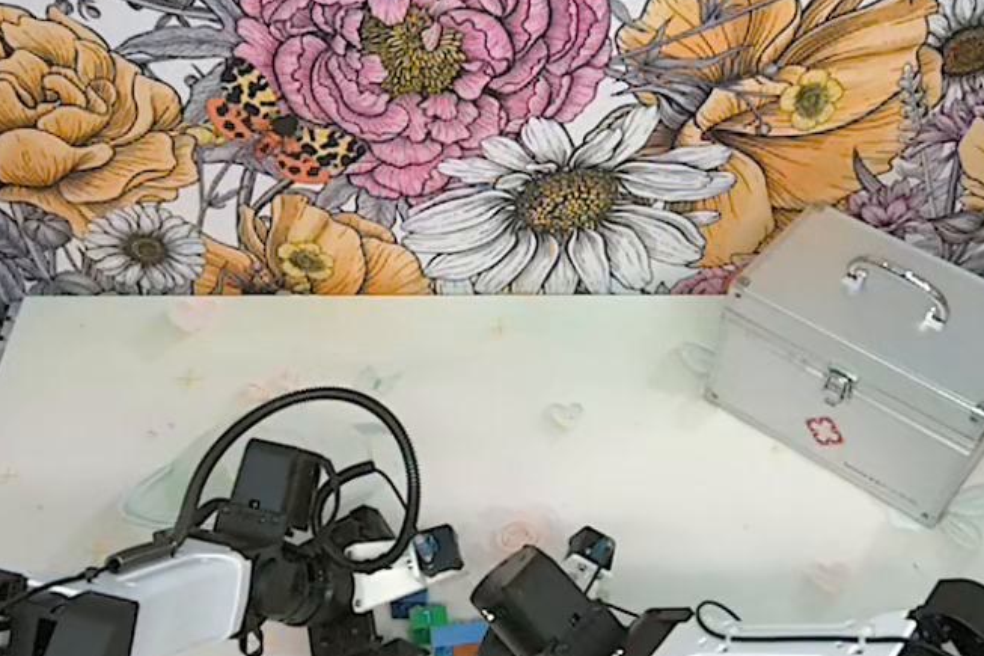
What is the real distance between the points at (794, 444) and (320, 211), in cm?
53.3
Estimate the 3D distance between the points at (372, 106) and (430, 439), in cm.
32.4
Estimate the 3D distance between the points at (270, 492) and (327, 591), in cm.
9.8
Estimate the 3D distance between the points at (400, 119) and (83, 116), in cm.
30.2
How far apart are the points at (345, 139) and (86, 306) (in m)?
0.365
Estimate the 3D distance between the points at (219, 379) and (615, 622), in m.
0.576
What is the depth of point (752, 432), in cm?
114.0
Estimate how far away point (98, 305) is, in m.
1.261
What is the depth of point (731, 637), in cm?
64.7
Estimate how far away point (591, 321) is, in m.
1.269
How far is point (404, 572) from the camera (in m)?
0.854
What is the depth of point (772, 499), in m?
1.095
